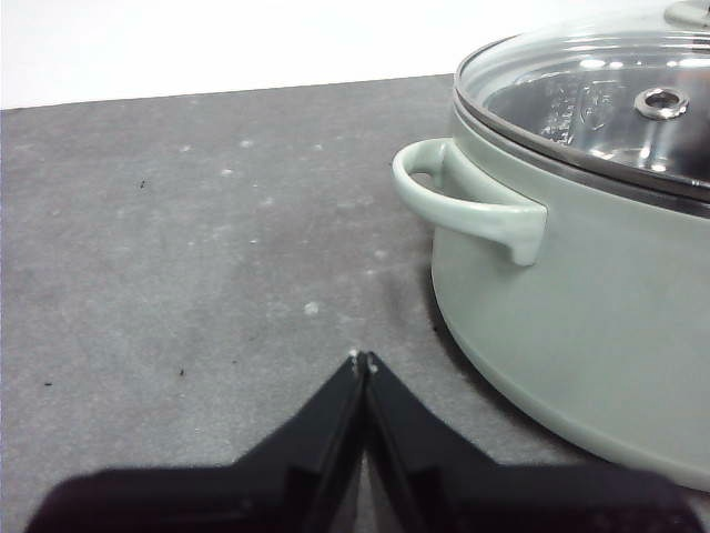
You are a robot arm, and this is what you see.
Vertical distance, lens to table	21.1 centimeters
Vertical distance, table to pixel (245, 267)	0.0 centimeters
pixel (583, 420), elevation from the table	3.5 centimeters
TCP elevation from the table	11.2 centimeters
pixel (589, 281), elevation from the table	10.1 centimeters
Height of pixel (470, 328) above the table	4.1 centimeters
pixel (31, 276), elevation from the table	0.0 centimeters
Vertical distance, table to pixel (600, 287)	10.1 centimeters
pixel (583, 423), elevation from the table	3.3 centimeters
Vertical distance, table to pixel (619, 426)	4.2 centimeters
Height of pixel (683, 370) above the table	8.0 centimeters
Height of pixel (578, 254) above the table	11.0 centimeters
